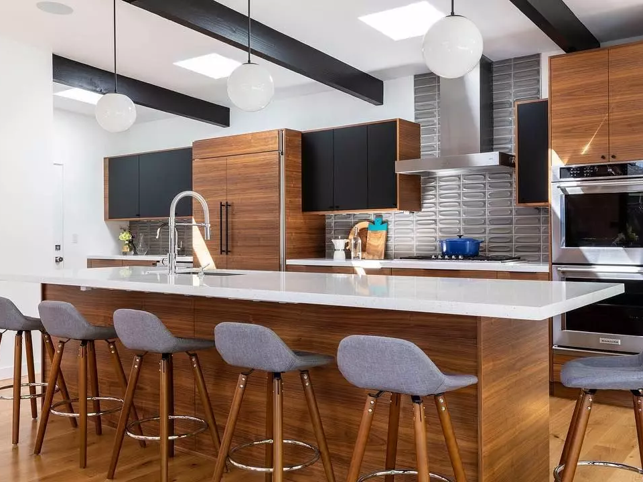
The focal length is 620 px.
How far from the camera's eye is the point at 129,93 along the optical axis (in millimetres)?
5762

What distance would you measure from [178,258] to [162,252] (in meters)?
0.94

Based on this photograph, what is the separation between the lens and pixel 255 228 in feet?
18.8

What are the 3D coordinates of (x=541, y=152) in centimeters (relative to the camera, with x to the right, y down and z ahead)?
(159, -64, 450)

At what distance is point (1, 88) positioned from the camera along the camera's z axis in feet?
16.0

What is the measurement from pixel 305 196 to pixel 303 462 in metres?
3.32

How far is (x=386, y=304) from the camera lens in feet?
6.72

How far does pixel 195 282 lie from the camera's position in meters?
2.90

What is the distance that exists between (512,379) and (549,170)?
7.55ft

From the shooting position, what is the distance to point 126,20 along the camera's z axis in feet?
14.1

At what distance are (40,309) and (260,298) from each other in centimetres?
138

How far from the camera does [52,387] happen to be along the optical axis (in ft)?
10.4

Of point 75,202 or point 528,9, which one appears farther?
point 75,202

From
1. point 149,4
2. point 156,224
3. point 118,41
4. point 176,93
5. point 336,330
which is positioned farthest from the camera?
point 156,224

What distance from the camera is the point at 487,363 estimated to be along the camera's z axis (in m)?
2.22

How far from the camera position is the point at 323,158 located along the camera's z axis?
5.66 metres

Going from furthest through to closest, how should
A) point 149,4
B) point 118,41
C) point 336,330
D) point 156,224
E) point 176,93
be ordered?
point 156,224
point 176,93
point 118,41
point 149,4
point 336,330

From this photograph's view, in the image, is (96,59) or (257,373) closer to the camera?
(257,373)

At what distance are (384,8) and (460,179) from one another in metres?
1.73

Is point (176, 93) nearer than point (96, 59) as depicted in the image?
No

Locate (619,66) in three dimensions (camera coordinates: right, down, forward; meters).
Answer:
(1.93, -1.13, 4.02)

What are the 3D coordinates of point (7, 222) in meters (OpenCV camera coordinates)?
(-2.48, -0.15, 4.91)

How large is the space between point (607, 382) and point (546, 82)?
11.0 feet
